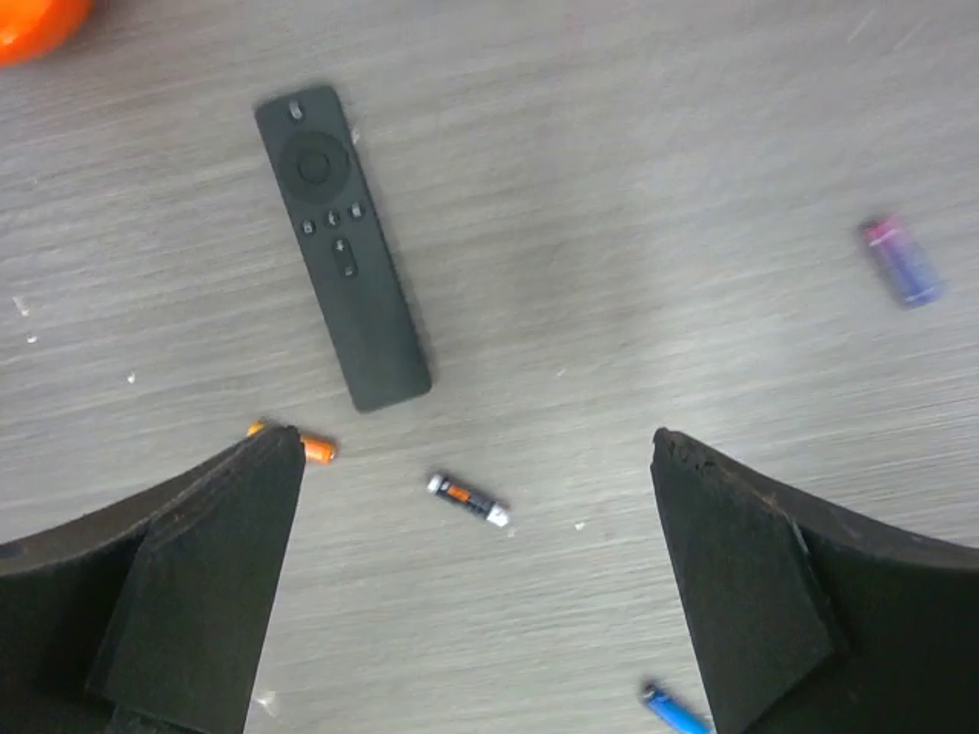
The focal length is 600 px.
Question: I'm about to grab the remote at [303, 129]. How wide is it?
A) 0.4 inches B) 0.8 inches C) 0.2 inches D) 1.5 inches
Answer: D)

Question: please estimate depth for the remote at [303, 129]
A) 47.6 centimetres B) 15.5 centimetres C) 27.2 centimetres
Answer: C)

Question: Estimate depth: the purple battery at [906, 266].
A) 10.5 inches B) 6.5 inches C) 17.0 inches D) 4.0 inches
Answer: A)

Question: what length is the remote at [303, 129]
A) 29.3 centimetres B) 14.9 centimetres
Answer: B)

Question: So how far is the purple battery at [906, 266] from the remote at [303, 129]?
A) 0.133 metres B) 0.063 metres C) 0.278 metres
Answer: C)

